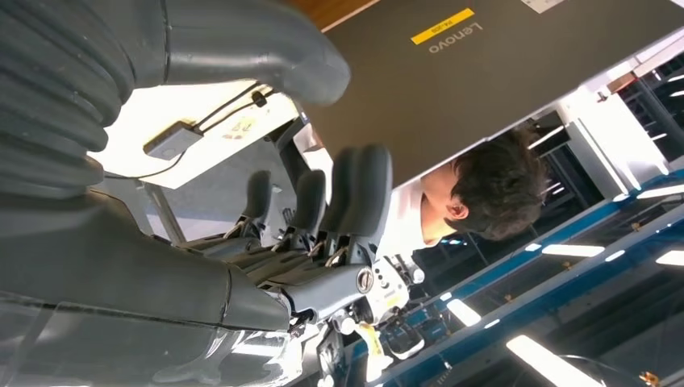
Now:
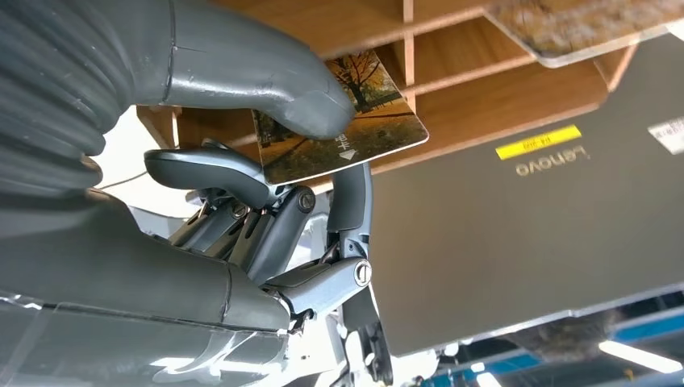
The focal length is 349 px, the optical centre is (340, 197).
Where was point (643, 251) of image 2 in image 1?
[527, 85]
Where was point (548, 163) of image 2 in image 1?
[452, 39]
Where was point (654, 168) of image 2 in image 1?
[528, 26]
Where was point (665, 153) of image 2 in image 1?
[535, 15]
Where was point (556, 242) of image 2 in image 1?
[467, 94]
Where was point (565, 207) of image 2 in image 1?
[469, 69]
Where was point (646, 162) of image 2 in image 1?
[522, 23]
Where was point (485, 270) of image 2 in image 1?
[418, 127]
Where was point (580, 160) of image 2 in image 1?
[476, 32]
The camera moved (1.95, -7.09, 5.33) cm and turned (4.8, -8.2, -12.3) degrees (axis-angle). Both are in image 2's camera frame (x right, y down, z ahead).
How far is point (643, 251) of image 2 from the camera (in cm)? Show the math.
Match in image 1: (527, 85)
Lens distortion: small
Corrected for the turn = (527, 85) rotated by (-4.8, 8.2, 12.3) degrees = (611, 158)
Shift in y = 158 - 251 = -93 px
Pixels from centre = 158 - 197 = -39 px
Depth = (focal length * move down - pixels from centre * move ahead) / shift = (349 * (-7.09) - (-39) * 5.33) / (-93) = (-2474.41 - (-207.87)) / (-93) = -2266.54 / (-93) = 24.4 cm
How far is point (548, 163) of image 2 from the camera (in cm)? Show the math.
Match in image 1: (452, 39)
Lens distortion: small
Corrected for the turn = (452, 39) rotated by (-4.8, 8.2, 12.3) degrees = (535, 97)
Shift in y = 97 - 163 = -66 px
Pixels from centre = 97 - 197 = -100 px
Depth = (focal length * move down - pixels from centre * move ahead) / shift = (349 * (-7.09) - (-100) * 5.33) / (-66) = (-2474.41 - (-533)) / (-66) = -1941.41 / (-66) = 29.4 cm
